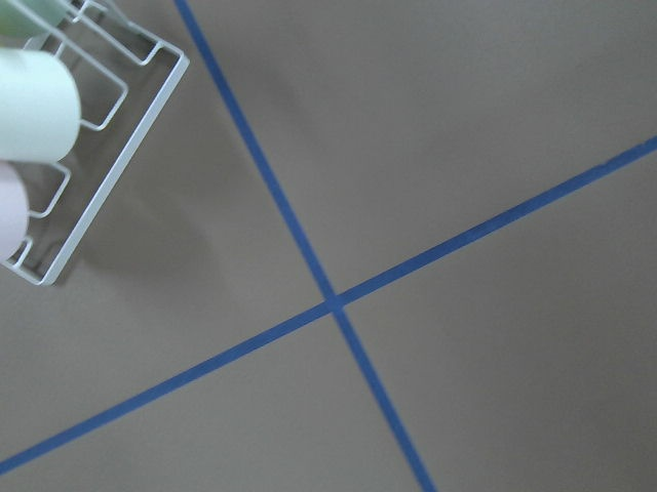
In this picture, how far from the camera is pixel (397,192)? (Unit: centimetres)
Around 38.0 centimetres.

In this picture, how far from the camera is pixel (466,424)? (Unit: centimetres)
Around 36.0 centimetres.

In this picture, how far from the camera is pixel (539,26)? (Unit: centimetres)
Around 38.1 centimetres.

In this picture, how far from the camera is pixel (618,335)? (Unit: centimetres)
Around 35.5 centimetres.

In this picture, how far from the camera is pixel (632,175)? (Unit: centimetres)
Around 36.4 centimetres.

